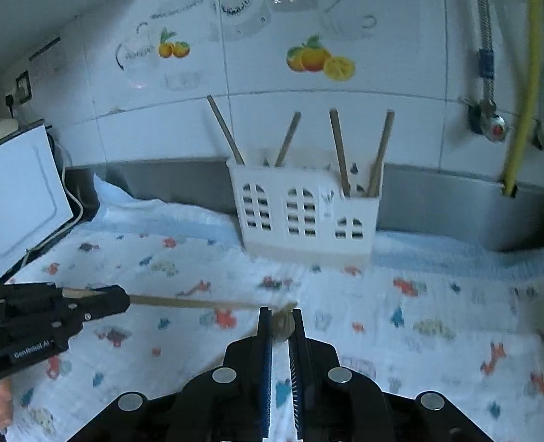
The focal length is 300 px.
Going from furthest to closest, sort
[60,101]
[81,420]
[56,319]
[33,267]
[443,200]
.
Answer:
[60,101], [33,267], [443,200], [81,420], [56,319]

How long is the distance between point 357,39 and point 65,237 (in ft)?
2.169

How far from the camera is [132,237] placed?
0.517 meters

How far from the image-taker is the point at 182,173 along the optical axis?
0.532 metres

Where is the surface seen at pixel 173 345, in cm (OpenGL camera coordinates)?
(-11.2, -13.8, -30.5)

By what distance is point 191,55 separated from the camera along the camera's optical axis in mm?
431

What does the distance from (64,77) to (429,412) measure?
2.598 ft

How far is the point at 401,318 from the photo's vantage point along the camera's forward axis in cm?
31.0

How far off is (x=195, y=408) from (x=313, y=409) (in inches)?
1.22

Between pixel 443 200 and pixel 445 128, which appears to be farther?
pixel 443 200

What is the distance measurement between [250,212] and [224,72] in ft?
0.756

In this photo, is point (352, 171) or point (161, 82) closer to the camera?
point (352, 171)

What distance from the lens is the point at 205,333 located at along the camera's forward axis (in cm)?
31.9

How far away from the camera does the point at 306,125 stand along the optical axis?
44.1 centimetres

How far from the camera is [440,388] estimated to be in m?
0.224

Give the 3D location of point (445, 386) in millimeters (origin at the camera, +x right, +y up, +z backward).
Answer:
(169, -158, -225)

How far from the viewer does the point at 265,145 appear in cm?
47.8

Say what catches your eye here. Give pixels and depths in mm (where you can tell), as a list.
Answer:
- holder (307, 217): 378 mm
- white appliance (3, 198)
